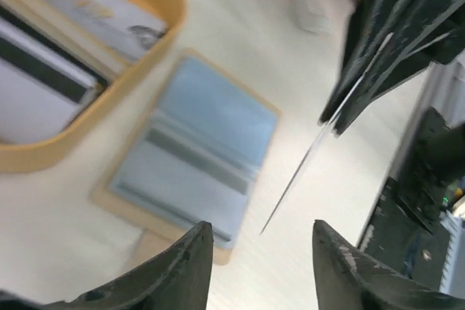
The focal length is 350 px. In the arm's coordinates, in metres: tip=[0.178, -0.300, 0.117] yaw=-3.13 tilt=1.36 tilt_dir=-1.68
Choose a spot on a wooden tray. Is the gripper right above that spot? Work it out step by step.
Wooden tray: pixel (3, 158)
Going straight down, the gripper lands at: (182, 272)
Error right in the picture ≈ -0.111 m
Error up in the picture ≈ 0.040 m
Picture right, in the arm's axes = (cos(yaw), sin(yaw)) = (cos(-3.13), sin(-3.13)) = (-1.000, -0.012)
Picture up, in the arm's axes = (-sin(yaw), cos(yaw)) = (0.012, -1.000)
Move = error right × picture right + error up × picture up = -0.111 × (-1.000, -0.012) + 0.040 × (0.012, -1.000) = (0.111, -0.039) m
New position = tip + move = (0.178, -0.300) + (0.111, -0.039) = (0.289, -0.339) m
Length of the move = √(0.111² + (-0.039)²) = 0.118 m
Lined up (within 0.02 m)? 0.118 ≥ 0.02, so no
